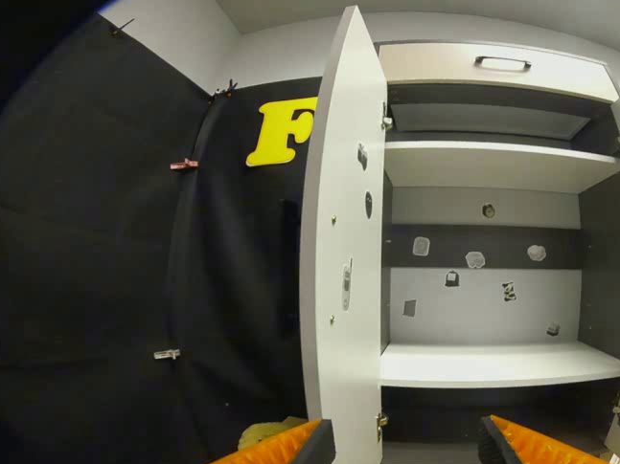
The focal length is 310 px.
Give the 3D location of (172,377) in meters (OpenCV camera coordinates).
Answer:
(-0.510, 0.504, 0.858)

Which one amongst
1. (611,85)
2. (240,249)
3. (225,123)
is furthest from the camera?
(225,123)

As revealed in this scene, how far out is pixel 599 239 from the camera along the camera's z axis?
0.454 m

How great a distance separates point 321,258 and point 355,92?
0.784 ft

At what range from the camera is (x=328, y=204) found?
0.917ft

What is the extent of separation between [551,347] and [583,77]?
717mm

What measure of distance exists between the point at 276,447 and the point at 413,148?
538 millimetres

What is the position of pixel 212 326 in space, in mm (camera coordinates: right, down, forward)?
(-351, 340, 967)

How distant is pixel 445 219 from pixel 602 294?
438 mm

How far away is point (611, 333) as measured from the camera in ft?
1.146

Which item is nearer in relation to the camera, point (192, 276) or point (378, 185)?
point (378, 185)

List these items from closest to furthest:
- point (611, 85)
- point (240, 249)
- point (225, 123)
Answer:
point (611, 85) < point (240, 249) < point (225, 123)

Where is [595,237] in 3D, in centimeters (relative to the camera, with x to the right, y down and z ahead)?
(63.1, -1.6, 47.1)

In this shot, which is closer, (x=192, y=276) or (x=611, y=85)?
(x=611, y=85)

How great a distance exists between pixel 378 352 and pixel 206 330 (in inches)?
28.56

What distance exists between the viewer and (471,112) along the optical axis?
600 millimetres

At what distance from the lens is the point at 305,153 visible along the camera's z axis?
100.1cm

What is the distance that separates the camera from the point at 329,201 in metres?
0.280

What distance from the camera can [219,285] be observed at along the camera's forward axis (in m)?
0.985

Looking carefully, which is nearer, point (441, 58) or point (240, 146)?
point (441, 58)

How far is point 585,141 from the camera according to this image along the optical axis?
0.494 m

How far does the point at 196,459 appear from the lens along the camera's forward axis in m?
0.773

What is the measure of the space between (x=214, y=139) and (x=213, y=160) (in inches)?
4.43
